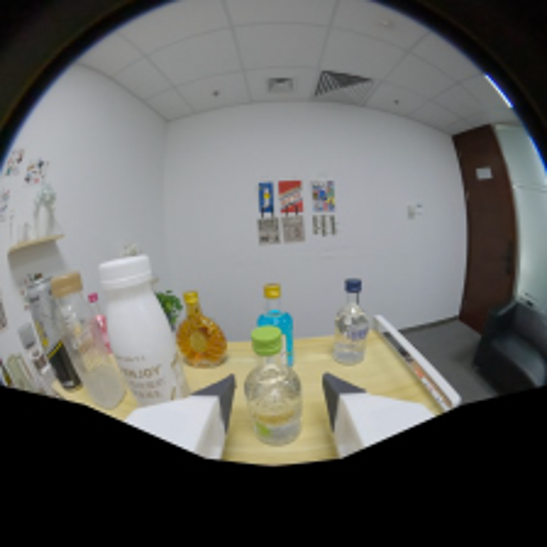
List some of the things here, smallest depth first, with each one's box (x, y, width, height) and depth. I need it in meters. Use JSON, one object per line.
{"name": "white plastic bottle", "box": [100, 254, 88, 151], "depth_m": 0.112}
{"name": "clear bottle with green cap", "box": [244, 327, 59, 117], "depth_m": 0.118}
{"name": "clear bottle with blue cap", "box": [332, 278, 37, 86], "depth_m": 0.214}
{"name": "blue liquid bottle", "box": [256, 283, 37, 83], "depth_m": 0.222}
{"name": "amber glass bottle", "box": [176, 291, 51, 78], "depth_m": 0.231}
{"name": "pink bottle", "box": [88, 293, 24, 61], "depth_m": 0.241}
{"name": "green potted plant", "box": [156, 291, 27, 39], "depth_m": 1.313}

